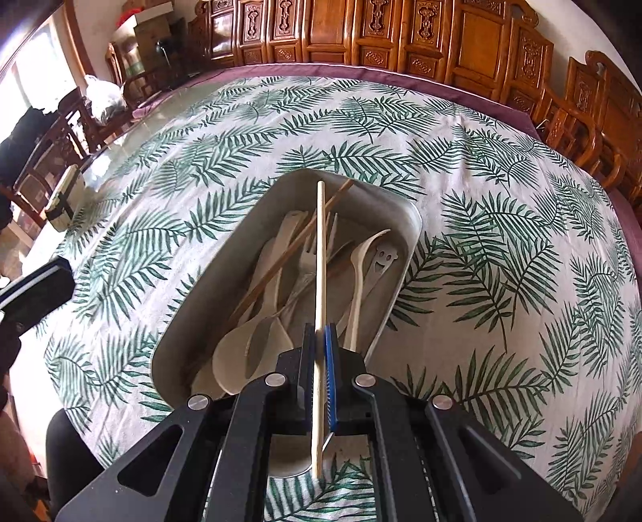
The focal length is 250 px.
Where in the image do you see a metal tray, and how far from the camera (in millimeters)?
(401, 224), 191 millimeters

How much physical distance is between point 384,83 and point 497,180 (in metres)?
0.71

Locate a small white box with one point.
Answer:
[64,197]

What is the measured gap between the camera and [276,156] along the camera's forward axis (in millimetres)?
297

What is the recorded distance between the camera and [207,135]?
14.09 inches

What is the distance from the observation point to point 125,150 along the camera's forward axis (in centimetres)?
40.7

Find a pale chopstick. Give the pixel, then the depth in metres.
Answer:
(319,257), 0.149 metres

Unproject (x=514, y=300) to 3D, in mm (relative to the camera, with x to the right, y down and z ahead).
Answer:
(188, 28, 183)

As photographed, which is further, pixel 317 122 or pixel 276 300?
pixel 317 122

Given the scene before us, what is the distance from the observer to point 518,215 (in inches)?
9.15

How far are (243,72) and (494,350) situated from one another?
143.2 cm

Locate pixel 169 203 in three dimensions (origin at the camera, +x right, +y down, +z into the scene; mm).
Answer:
(-199, -90, 276)

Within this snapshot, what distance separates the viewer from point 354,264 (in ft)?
0.64

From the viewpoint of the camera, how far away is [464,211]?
0.770 ft

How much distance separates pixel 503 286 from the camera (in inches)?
7.52

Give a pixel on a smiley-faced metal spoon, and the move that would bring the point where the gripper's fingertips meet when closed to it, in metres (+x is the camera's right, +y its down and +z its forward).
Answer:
(382, 257), offset (0.054, -0.049, 0.081)

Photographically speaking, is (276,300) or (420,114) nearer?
(276,300)

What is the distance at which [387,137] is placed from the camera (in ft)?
1.02

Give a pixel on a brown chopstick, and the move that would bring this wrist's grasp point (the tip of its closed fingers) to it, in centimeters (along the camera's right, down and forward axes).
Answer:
(278, 266), offset (-3.3, -4.0, 5.8)

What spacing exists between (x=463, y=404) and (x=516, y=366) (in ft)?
0.21

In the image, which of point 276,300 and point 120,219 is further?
point 120,219

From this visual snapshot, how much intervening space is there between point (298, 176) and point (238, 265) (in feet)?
0.30
